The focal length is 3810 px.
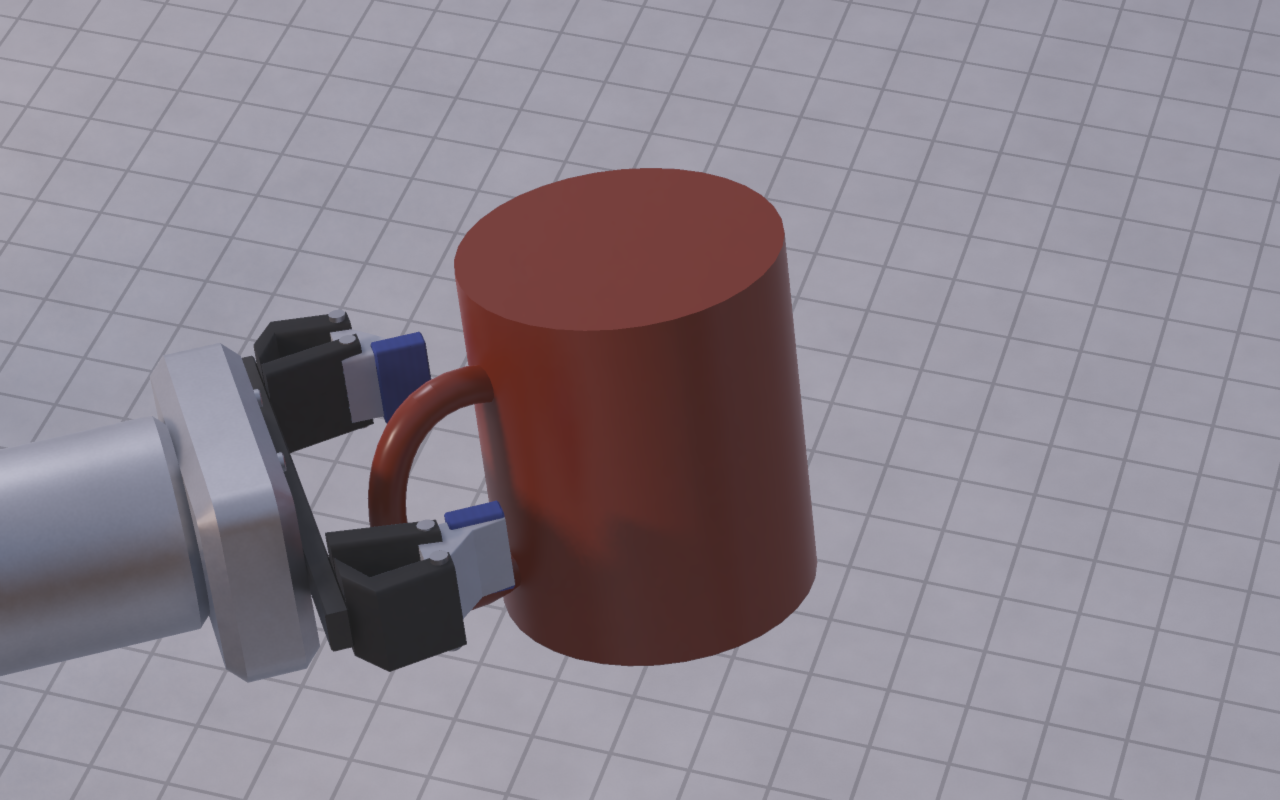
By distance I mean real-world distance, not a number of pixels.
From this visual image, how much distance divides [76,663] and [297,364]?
136.7 centimetres

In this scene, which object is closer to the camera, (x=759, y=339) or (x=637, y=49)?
(x=759, y=339)

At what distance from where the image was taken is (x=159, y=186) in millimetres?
2704

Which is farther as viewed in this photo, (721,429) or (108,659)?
(108,659)

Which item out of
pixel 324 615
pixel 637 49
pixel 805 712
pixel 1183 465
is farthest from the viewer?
pixel 637 49

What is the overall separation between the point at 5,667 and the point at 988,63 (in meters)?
1.924

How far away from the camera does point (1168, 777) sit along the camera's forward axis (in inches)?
89.76

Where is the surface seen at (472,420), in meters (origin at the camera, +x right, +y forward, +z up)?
(-0.111, 2.518, -0.014)

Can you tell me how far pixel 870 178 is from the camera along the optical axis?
2711 mm

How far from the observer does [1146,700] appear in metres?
2.328

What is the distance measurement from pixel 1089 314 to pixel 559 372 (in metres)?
1.683

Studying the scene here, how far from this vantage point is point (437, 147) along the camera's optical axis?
273.8 cm

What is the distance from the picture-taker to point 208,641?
93.10 inches

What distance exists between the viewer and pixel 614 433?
95.6 centimetres

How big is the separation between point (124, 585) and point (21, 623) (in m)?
0.027

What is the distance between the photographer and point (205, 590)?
3.164ft

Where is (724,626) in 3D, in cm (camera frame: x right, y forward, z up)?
(2.2, 99.0, -5.9)
